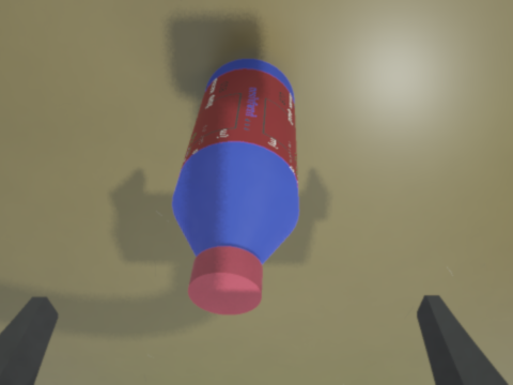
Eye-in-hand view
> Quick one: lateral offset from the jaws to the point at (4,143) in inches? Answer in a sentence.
To be in line with the point at (4,143), the fingertips should slide 7.6 in left.
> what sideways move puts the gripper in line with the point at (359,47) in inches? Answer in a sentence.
To line the gripper up with the point at (359,47), it needs to move 2.7 in right.
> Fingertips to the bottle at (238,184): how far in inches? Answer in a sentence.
Right now, the bottle at (238,184) is 2.6 in from the gripper tips.
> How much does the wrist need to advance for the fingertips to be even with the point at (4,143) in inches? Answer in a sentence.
The remaining forward travel before the fingers are even with the point at (4,143) is 7.5 in.
